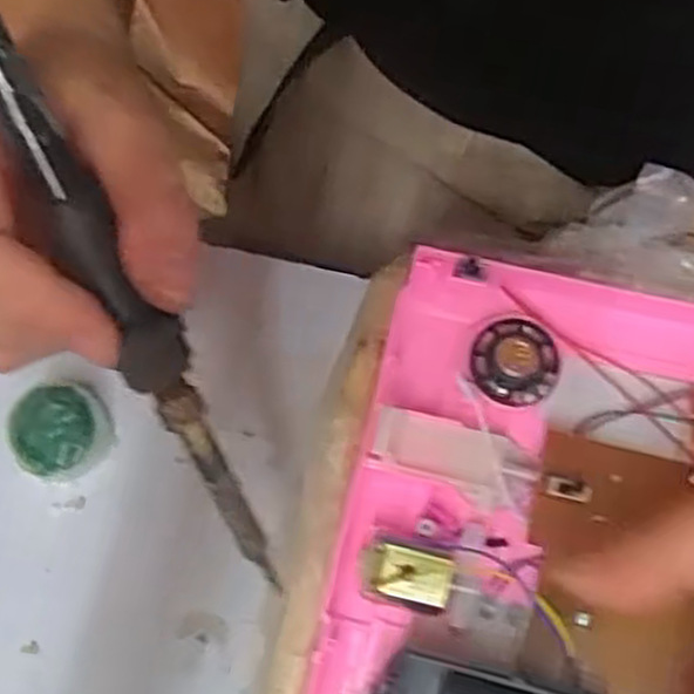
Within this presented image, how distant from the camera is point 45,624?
320mm

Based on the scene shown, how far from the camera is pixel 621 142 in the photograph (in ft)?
1.38

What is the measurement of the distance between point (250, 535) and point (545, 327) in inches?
4.60

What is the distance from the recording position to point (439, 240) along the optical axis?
17.18 inches

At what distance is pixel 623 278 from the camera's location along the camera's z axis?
1.018 feet

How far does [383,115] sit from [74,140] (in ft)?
0.70

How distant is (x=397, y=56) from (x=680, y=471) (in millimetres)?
250

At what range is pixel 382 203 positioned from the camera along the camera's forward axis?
17.42 inches

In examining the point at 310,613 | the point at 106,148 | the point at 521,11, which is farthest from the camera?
the point at 521,11

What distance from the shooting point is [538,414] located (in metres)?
0.30

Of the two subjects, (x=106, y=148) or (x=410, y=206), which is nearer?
(x=106, y=148)

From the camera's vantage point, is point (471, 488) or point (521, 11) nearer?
point (471, 488)

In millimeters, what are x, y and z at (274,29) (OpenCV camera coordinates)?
(-36, -160, 469)

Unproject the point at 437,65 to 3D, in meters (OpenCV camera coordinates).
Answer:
(0.043, -0.135, 0.446)

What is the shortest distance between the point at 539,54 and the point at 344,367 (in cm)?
20.9

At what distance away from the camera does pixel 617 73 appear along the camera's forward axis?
41.9 cm

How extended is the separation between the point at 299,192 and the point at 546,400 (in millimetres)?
195

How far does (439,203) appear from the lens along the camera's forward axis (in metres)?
0.44

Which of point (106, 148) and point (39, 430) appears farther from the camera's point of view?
point (39, 430)

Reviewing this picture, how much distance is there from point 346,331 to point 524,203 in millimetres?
141

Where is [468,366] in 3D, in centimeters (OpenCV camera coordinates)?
(3.9, 0.6, 30.3)

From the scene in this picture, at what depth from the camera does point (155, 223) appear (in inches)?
9.43

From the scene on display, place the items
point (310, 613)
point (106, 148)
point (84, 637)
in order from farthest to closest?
point (84, 637) > point (310, 613) > point (106, 148)
